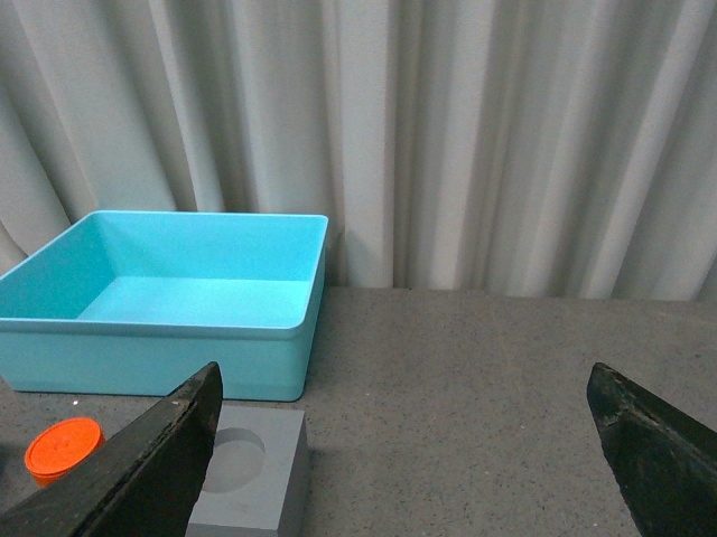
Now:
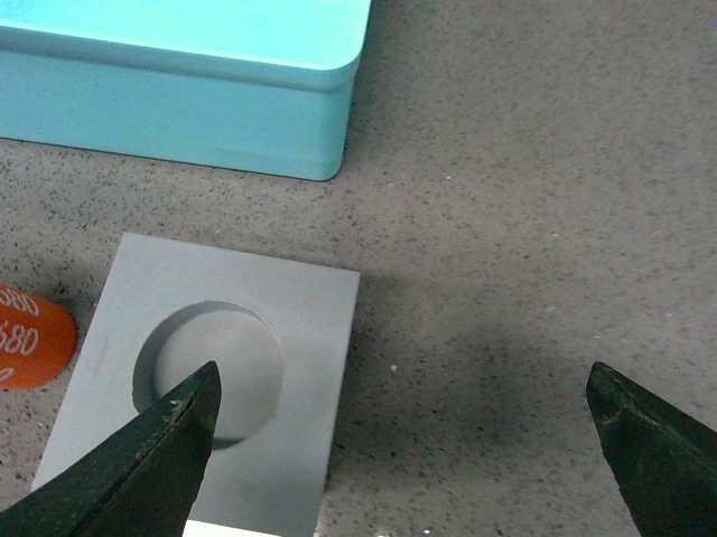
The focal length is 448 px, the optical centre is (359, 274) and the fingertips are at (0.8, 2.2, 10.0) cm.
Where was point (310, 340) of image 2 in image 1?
[279, 440]
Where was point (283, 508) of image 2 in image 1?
[261, 512]
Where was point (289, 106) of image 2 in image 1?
[271, 350]
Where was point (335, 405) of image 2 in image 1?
[291, 467]
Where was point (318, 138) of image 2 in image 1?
[287, 368]
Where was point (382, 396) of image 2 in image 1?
[330, 521]
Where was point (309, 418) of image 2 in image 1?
[277, 473]
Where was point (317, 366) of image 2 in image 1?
[282, 450]
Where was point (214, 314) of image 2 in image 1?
[229, 443]
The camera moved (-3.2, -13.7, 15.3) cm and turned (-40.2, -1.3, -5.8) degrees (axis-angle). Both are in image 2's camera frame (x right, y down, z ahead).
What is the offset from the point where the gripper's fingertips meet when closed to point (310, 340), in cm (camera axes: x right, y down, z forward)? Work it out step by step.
In image 1: (279, 440)
Lens distortion: small
Without the rotation = (279, 440) rotated by (40.2, 1.3, 5.8) degrees = (290, 104)
Disparity in y = 104 − 340 = -236 px
Pixels from centre = 104 − 274 = -170 px
Depth = (focal length × move down − pixels from centre × move ahead) ÷ disparity = (448 × (-13.7) − (-170) × 15.3) ÷ (-236) = (-6137.6 − (-2601)) ÷ (-236) = -3536.6 ÷ (-236) = 15.0 cm
Right of the camera = (x − centre x) × depth ÷ focal length = (310 − 359) × 15.0 ÷ 448 = -1.6 cm
Down from the camera = (y − centre y) × depth ÷ focal length = (340 − 274) × 15.0 ÷ 448 = 2.2 cm
From the fingertips = (right, down, depth) − fingertips = (-1.6, 2.2, 15.0) − (0.8, 2.2, 10.0) = (-2.4, 0.0, 5.0) cm
If I closed now, would that point be between the fingertips? no
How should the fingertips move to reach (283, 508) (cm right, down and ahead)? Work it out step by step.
In image 1: (261, 512)
Lens distortion: small
Without the rotation = (261, 512) rotated by (40.2, 1.3, 5.8) degrees = (275, 168)
Disparity in y = 168 − 508 = -340 px
Pixels from centre = 168 − 274 = -106 px
Depth = (focal length × move down − pixels from centre × move ahead) ÷ disparity = (448 × (-13.7) − (-106) × 15.3) ÷ (-340) = (-6137.6 − (-1621.8)) ÷ (-340) = -4515.8 ÷ (-340) = 13.3 cm
Right of the camera = (x − centre x) × depth ÷ focal length = (283 − 359) × 13.3 ÷ 448 = -2.3 cm
Down from the camera = (y − centre y) × depth ÷ focal length = (508 − 274) × 13.3 ÷ 448 = 6.9 cm
From the fingertips = (right, down, depth) − fingertips = (-2.3, 6.9, 13.3) − (0.8, 2.2, 10.0) = (-3.1, 4.7, 3.3) cm
If I closed now, would that point be between the fingertips? no
